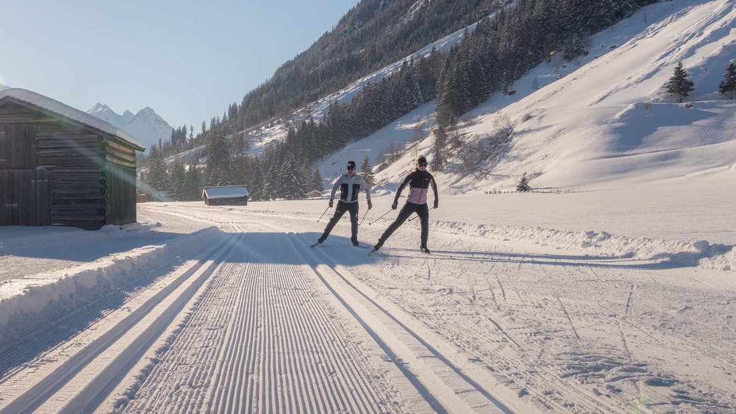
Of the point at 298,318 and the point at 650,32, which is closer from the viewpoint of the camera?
the point at 298,318

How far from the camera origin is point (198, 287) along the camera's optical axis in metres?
5.33

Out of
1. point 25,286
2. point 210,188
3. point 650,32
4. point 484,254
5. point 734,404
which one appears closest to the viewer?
point 734,404

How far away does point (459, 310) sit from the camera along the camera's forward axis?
456 centimetres

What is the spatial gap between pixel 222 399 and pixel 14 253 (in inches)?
294

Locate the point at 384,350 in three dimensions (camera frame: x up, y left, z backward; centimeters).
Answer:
(-104, -7, -331)

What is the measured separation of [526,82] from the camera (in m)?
69.6

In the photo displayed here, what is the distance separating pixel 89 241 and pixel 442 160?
129 feet

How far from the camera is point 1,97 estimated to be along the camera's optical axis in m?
10.9

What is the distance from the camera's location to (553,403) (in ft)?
8.56

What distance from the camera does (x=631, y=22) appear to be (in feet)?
229

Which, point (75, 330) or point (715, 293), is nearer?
point (75, 330)

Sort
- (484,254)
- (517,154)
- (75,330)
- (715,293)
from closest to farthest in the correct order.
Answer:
(75,330) < (715,293) < (484,254) < (517,154)

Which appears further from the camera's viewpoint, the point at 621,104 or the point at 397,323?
the point at 621,104

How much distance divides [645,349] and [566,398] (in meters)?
1.24

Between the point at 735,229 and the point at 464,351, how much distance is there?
7.14 metres

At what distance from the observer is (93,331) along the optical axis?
127 inches

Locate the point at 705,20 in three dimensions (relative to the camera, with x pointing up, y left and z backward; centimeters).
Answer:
(1816, -3161, -5362)

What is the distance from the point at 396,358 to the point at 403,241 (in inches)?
298

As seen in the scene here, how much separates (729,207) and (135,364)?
42.4 feet

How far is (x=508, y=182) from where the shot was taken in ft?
108

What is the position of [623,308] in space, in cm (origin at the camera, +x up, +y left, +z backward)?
(-95, -222, -479)

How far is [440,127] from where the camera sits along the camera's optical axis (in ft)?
195
